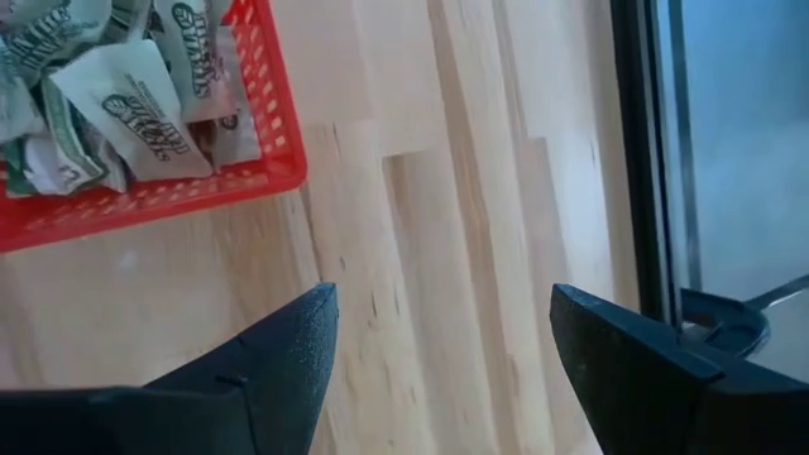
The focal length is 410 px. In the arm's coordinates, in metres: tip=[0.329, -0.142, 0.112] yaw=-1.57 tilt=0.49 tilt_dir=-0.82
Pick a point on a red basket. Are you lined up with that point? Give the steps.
Red basket: at (43, 220)
Going straight down, the gripper lands at: (350, 255)
Gap right in the picture ≈ -0.120 m
Gap up in the picture ≈ 0.019 m
Picture right, in the arm's axes = (cos(yaw), sin(yaw)) = (cos(-1.57), sin(-1.57)) = (0.001, -1.000)
Picture up, in the arm's axes = (-sin(yaw), cos(yaw)) = (1.000, 0.001)
Move = gap right × picture right + gap up × picture up = -0.120 × (0.001, -1.000) + 0.019 × (1.000, 0.001) = (0.019, 0.120) m
Goal = tip + move = (0.329, -0.142) + (0.019, 0.120) = (0.348, -0.022) m
Length of the move = √(0.019² + 0.120²) = 0.121 m
Lined up (within 0.02 m)? 0.121 ≥ 0.02, so no
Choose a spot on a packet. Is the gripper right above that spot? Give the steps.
Packet: at (128, 103)
Going straight down, the gripper lands at: (350, 255)
Gap right in the picture ≈ -0.093 m
Gap up in the picture ≈ 0.063 m
Picture right, in the arm's axes = (cos(yaw), sin(yaw)) = (cos(-1.57), sin(-1.57)) = (0.001, -1.000)
Picture up, in the arm's axes = (-sin(yaw), cos(yaw)) = (1.000, 0.001)
Move = gap right × picture right + gap up × picture up = -0.093 × (0.001, -1.000) + 0.063 × (1.000, 0.001) = (0.063, 0.093) m
Goal = tip + move = (0.329, -0.142) + (0.063, 0.093) = (0.392, -0.049) m
Length of the move = √(0.063² + 0.093²) = 0.112 m
Lined up (within 0.02 m)? 0.112 ≥ 0.02, so no
